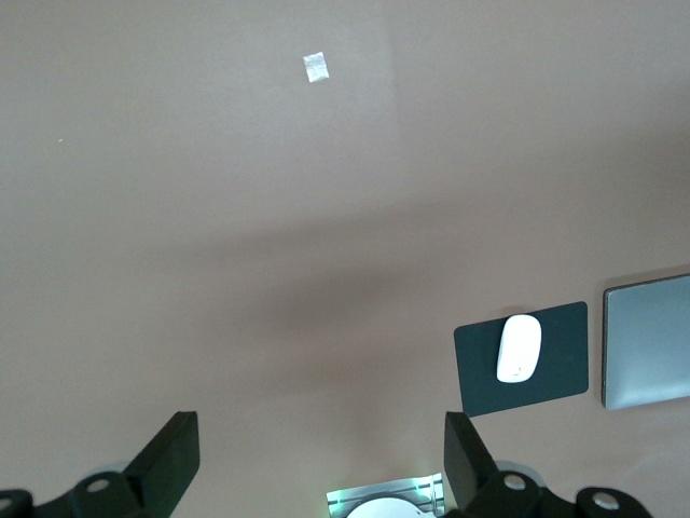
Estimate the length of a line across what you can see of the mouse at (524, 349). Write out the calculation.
Real size ≈ 6.2 cm
Endpoints: (499, 346), (540, 352)
Apparent size = sqrt((540 - 499)^2 + (352 - 346)^2) = 41 px
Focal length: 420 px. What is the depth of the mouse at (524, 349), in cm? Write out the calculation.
Depth = focal length * real size / apparent size = 420 * 6.2 / 41 = 63.5 cm
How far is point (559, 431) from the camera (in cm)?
68.9
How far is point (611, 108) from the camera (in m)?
0.54
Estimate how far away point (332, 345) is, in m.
0.61
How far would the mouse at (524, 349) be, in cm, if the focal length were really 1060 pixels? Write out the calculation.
Depth = focal length * real size / apparent size = 1060 * 6.2 / 41 = 160.3 cm
